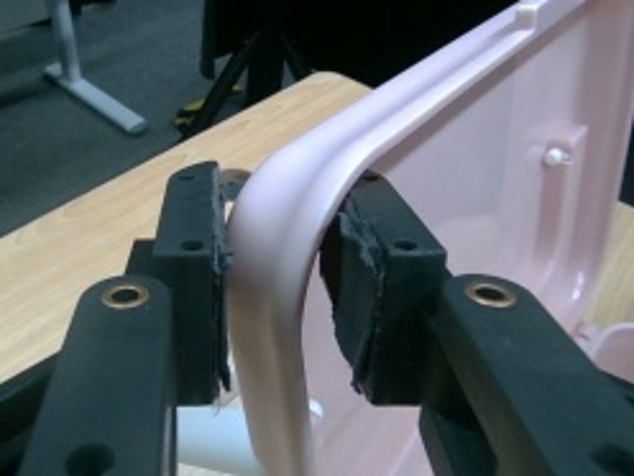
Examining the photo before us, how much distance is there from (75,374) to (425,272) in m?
0.048

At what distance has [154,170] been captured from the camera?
0.520 meters

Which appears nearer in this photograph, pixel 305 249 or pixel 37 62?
pixel 305 249

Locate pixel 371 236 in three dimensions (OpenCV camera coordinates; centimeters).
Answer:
(0.8, 0.0, 8.6)

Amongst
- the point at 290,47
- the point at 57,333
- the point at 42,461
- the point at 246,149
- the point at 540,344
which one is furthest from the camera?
the point at 290,47

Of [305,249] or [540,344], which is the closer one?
[540,344]

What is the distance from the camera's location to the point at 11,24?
1460 mm

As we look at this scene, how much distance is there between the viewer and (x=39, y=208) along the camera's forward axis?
132.6 cm

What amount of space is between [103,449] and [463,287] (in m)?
0.051

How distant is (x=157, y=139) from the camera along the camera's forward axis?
62.58 inches

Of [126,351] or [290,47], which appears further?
[290,47]

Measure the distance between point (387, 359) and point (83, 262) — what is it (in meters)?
0.395

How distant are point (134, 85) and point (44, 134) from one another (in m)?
0.372

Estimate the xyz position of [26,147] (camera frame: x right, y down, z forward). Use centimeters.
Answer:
(-83.1, -26.0, 148.0)

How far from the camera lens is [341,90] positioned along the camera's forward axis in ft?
2.190

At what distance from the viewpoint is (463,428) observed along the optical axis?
0.079m

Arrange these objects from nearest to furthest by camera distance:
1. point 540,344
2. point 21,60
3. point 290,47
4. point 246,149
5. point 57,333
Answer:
point 540,344 < point 57,333 < point 246,149 < point 290,47 < point 21,60

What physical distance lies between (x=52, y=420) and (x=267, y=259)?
4.8 centimetres

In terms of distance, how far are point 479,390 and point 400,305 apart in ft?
0.061

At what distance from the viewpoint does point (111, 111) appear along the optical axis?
1.614 meters

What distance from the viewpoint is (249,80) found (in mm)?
1604

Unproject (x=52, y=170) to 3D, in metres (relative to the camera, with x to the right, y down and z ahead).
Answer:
(-0.727, -0.186, 1.434)

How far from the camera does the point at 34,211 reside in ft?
4.313
